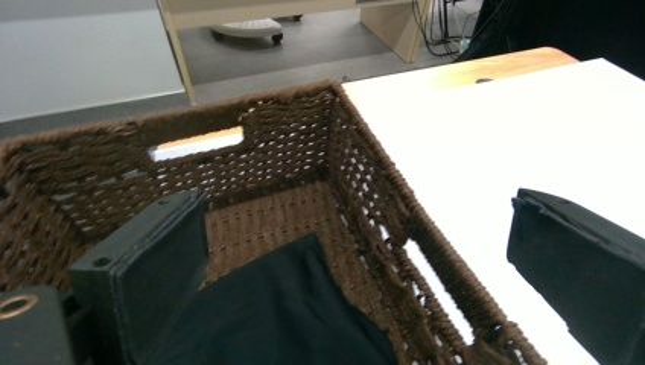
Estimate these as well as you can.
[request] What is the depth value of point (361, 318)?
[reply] 271 mm
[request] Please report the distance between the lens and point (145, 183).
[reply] 293 mm
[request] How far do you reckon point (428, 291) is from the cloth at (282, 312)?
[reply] 119 mm
